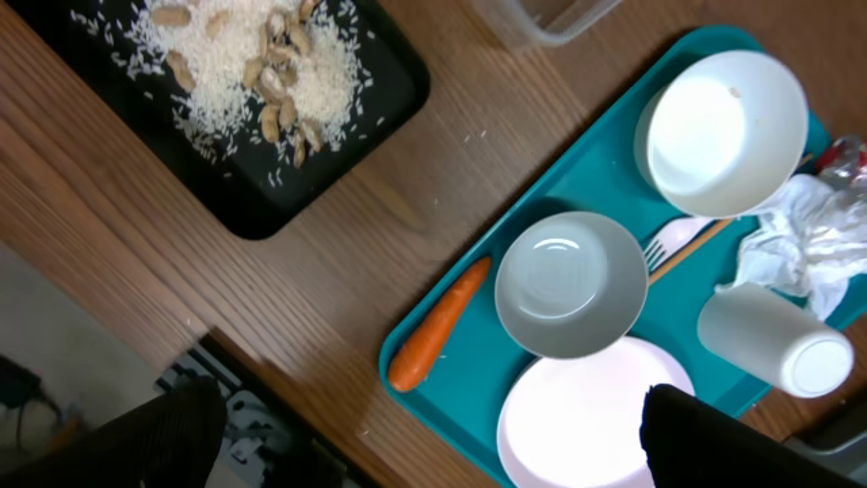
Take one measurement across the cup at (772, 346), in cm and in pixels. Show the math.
Real size ≈ 6.4 cm
Opposite edges: (755, 376), (796, 307)
Size in the image = sqrt((796 - 755)^2 + (376 - 307)^2) = 80 px
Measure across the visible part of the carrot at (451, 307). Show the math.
Real size ≈ 13.3 cm
Opposite edges: (395, 389), (486, 257)
Size in the image = sqrt((486 - 395)^2 + (389 - 257)^2) = 160 px
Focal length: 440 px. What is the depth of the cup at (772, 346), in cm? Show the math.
Distance from the camera = focal length * real size / size in the image = 440 * 6.4 / 80 = 35.2 cm
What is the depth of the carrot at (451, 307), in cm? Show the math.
Distance from the camera = focal length * real size / size in the image = 440 * 13.3 / 160 = 36.6 cm
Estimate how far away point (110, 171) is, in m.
0.344
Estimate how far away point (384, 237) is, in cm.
37.0
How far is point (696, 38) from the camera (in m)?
0.333
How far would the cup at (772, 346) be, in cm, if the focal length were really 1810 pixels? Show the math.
Distance from the camera = focal length * real size / size in the image = 1810 * 6.4 / 80 = 144.8 cm
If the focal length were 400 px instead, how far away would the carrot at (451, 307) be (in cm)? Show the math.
Distance from the camera = focal length * real size / size in the image = 400 * 13.3 / 160 = 33.2 cm
